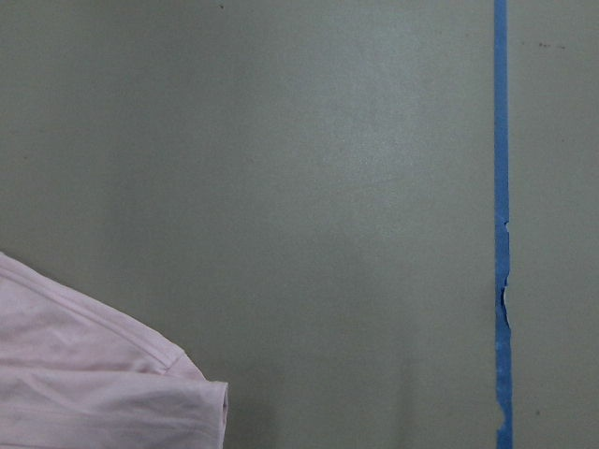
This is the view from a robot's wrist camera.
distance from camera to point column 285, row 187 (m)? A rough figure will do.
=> approximately 0.30 m
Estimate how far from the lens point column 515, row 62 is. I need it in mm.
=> approximately 333 mm
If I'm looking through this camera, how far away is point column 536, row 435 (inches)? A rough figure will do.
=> approximately 10 in
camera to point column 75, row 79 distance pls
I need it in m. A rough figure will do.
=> approximately 0.31 m
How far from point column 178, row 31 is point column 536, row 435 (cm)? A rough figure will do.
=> approximately 37 cm
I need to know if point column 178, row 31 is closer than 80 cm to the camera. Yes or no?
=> yes
